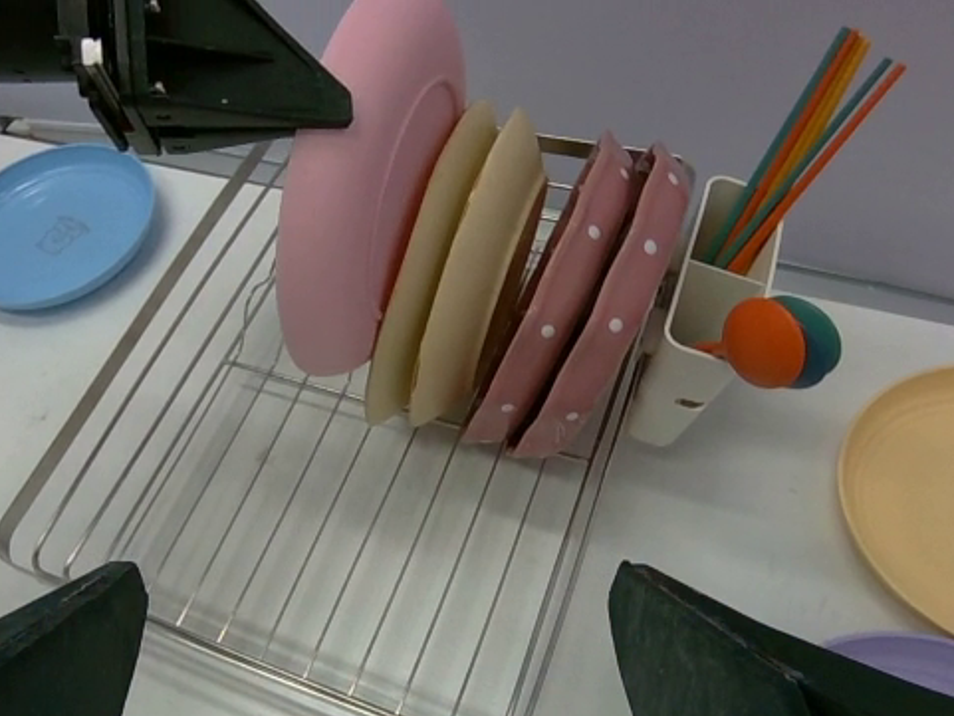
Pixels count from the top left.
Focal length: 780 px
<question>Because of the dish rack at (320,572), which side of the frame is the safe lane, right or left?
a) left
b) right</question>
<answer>b) right</answer>
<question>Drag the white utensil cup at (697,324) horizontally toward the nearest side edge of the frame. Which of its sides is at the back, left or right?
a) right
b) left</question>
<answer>b) left</answer>
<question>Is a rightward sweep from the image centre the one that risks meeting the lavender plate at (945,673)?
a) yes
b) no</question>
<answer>a) yes</answer>
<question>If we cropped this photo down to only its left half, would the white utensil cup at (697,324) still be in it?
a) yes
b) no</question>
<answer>b) no</answer>
